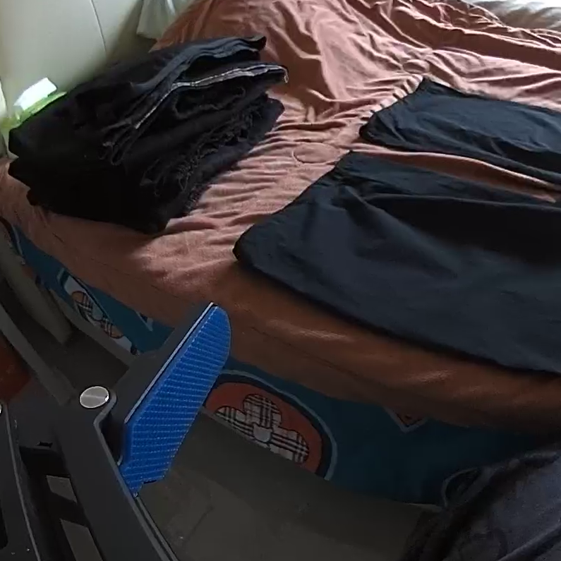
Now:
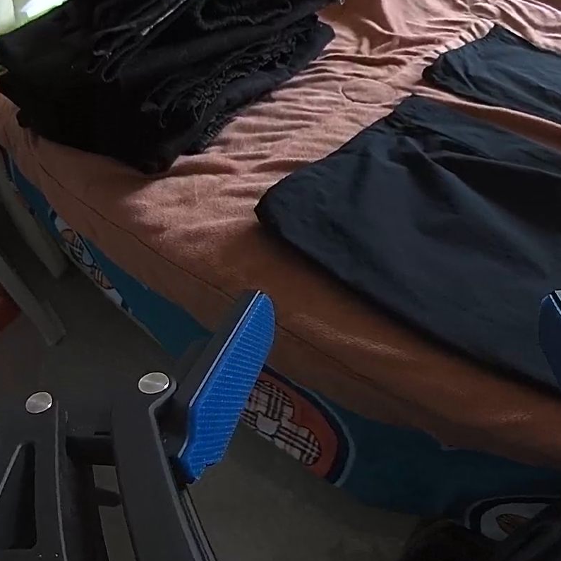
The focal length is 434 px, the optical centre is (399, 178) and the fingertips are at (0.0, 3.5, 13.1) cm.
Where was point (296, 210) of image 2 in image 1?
[263, 248]
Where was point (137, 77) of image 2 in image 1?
[135, 160]
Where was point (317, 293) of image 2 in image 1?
[283, 304]
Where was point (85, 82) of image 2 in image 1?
[96, 167]
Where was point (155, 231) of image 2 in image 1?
[159, 275]
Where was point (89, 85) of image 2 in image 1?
[100, 169]
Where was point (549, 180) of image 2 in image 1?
[461, 205]
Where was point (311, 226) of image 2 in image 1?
[275, 258]
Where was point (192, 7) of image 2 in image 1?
[170, 103]
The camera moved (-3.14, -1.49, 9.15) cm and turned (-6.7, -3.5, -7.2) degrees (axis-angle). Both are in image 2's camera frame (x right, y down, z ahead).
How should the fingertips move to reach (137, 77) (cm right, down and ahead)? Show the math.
Same point in image 1: (135, 160)
Lens distortion: too large to triangulate
Depth by eye ≈ 24.2 cm
Right of the camera ≈ -17.2 cm
Down from the camera ≈ -6.7 cm
Offset = (right, down, depth) − fingertips = (-17.2, -6.7, 24.2) − (0.0, 3.5, 13.1) = (-17.2, -10.2, 11.1) cm
Is that point where the fingertips would close? no
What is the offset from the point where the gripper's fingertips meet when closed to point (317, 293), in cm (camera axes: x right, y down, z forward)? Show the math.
Same point in image 1: (283, 304)
Lens distortion: too large to triangulate
Depth by eye ≈ 22.0 cm
Right of the camera ≈ -4.3 cm
Down from the camera ≈ 6.0 cm
Offset = (right, down, depth) − fingertips = (-4.3, 6.0, 22.0) − (0.0, 3.5, 13.1) = (-4.3, 2.5, 8.9) cm
Is that point where the fingertips would close? no
